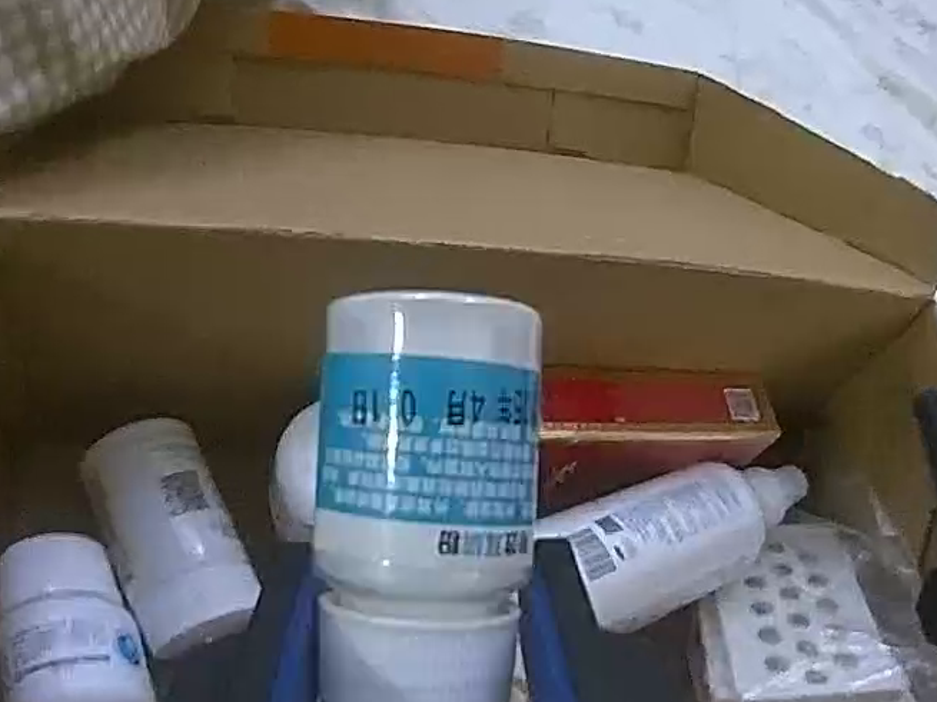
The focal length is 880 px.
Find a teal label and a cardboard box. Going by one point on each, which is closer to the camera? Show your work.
Teal label: at (421, 436), depth ≈ 10.9 cm
Cardboard box: at (150, 255), depth ≈ 19.0 cm
Compare the depths: 10.9 < 19.0
Closer to the camera: teal label
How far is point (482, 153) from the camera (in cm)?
34.9
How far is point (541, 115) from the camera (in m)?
0.38
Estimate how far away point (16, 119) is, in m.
0.19
